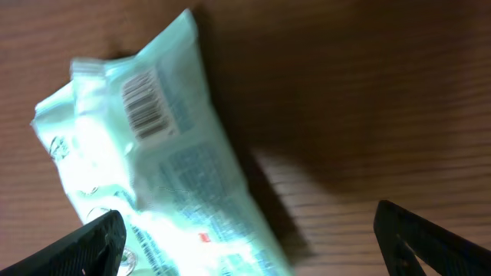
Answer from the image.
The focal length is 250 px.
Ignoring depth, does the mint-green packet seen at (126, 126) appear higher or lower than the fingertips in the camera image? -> Higher
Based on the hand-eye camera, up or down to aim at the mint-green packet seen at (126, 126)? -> Up
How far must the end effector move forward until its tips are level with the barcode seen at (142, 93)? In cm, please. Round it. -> 2 cm
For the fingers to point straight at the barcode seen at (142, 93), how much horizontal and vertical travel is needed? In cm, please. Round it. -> 4 cm to the left and 5 cm up
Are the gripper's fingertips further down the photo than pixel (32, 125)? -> Yes
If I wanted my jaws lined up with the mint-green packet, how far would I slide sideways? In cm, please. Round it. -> 4 cm to the left
